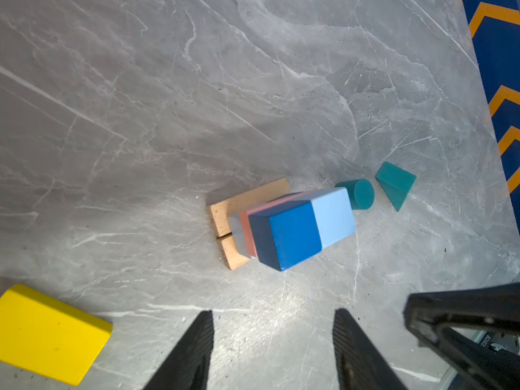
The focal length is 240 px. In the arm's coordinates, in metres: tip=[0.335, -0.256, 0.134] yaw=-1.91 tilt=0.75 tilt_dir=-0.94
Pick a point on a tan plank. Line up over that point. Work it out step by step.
Tan plank: at (236, 259)
Spot straight below the gripper: (203, 270)
Gap right in the picture: about 0.021 m
Gap up in the picture: about 0.009 m
Picture right, in the arm's axes = (cos(yaw), sin(yaw)) = (cos(-1.91), sin(-1.91)) = (-0.333, -0.943)
Picture up, in the arm's axes = (-sin(yaw), cos(yaw)) = (0.943, -0.333)
Move = gap right * picture right + gap up * picture up = 0.021 * (-0.333, -0.943) + 0.009 * (0.943, -0.333) = (0.001, -0.023) m
Target = tip + move = (0.335, -0.256) + (0.001, -0.023) = (0.336, -0.279) m
Distance to move = sqrt(0.001^2 + (-0.023)^2) = 0.023 m
Lined up to begin with (within 0.02 m)? 0.023 >= 0.02, so no
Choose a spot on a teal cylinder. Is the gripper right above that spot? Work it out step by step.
Teal cylinder: at (361, 191)
Spot straight below the gripper: (203, 270)
Gap right in the picture: about 0.148 m
Gap up in the picture: about 0.064 m
Picture right, in the arm's axes = (cos(yaw), sin(yaw)) = (cos(-1.91), sin(-1.91)) = (-0.333, -0.943)
Picture up, in the arm's axes = (-sin(yaw), cos(yaw)) = (0.943, -0.333)
Move = gap right * picture right + gap up * picture up = 0.148 * (-0.333, -0.943) + 0.064 * (0.943, -0.333) = (0.011, -0.161) m
Target = tip + move = (0.335, -0.256) + (0.011, -0.161) = (0.346, -0.417) m
Distance to move = sqrt(0.011^2 + (-0.161)^2) = 0.161 m
Lined up (within 0.02 m)? 0.161 >= 0.02, so no
